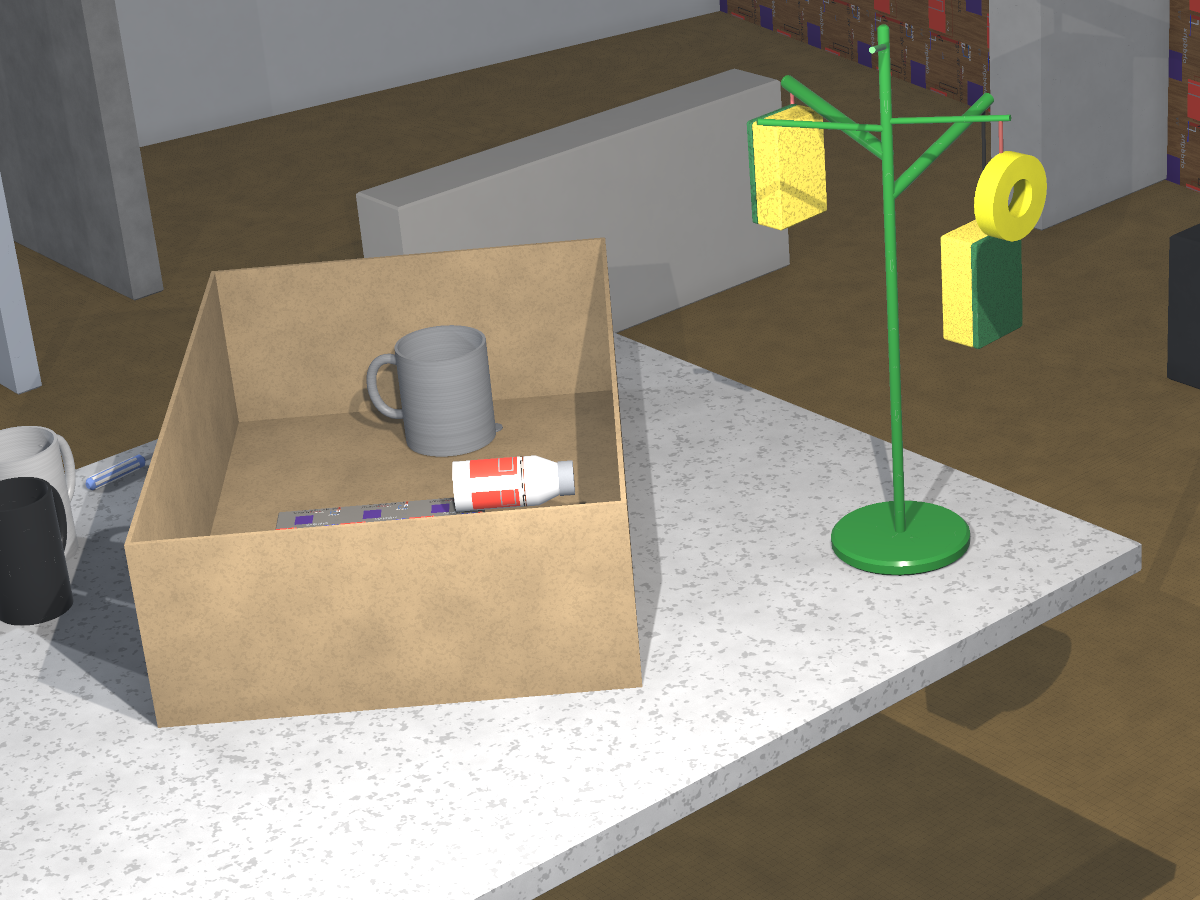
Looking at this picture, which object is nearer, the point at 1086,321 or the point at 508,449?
the point at 508,449

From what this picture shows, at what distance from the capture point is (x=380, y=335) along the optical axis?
2.540 m

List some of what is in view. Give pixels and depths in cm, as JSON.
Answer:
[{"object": "bottle", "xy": [510, 482], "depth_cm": 212.1}, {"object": "sponge", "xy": [980, 286], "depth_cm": 214.1}]

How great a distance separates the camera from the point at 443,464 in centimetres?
244.4

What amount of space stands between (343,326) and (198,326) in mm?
198

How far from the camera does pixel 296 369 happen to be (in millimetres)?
2553

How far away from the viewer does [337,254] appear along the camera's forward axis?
4844 mm

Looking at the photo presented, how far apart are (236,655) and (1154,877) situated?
1.258 meters

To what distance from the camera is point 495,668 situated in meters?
2.024

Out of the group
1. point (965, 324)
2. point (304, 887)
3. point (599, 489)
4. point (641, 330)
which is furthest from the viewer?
point (641, 330)

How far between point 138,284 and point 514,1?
1.571 meters

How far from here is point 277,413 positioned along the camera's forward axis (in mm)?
2574

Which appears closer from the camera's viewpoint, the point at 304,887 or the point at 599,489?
the point at 304,887

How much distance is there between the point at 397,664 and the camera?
2.020 m

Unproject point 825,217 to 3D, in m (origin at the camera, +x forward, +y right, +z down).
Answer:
(4.808, 0.437, -0.451)

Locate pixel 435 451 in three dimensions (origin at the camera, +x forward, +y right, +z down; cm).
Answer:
(245.5, -16.3, 0.1)

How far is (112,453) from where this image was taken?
4.085 meters

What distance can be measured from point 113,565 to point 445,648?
44.5 centimetres
